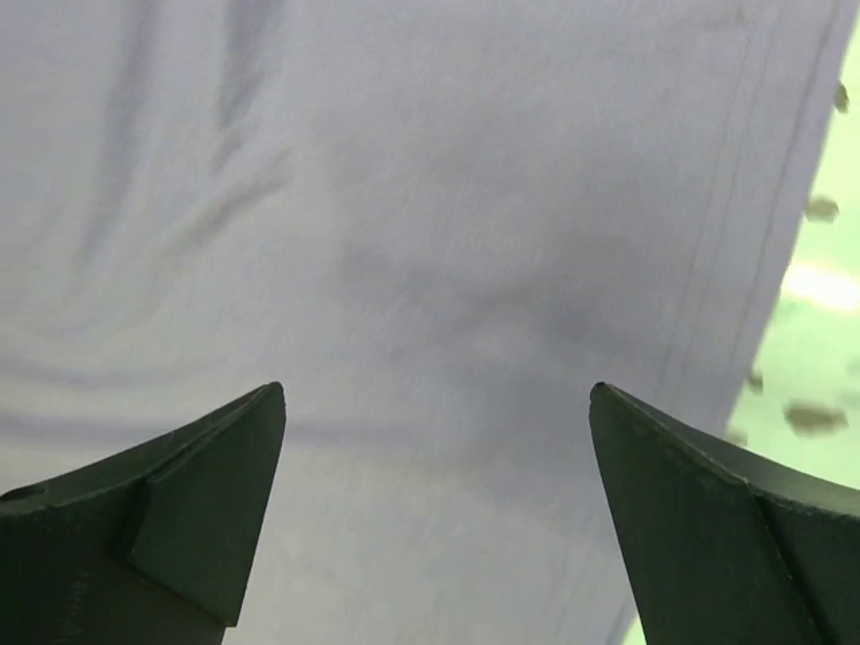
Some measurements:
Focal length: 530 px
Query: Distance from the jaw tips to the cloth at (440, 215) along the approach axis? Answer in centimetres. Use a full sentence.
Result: Moving straight along its axis, the tool tip reaches the level of the cloth after 9.3 cm.
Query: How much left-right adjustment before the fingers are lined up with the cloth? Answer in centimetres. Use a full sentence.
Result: The side-to-side move that centers the gripper on the cloth is 0.1 cm to the right.
